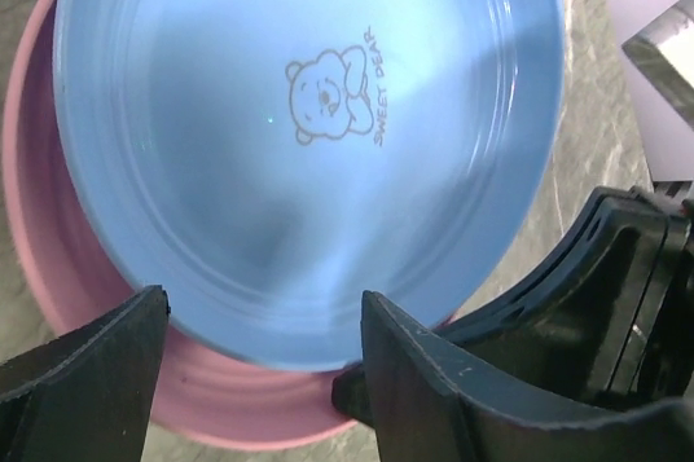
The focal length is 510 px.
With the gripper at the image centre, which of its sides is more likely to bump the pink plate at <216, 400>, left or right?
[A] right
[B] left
B
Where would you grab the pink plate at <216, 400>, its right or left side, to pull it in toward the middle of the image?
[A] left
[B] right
B
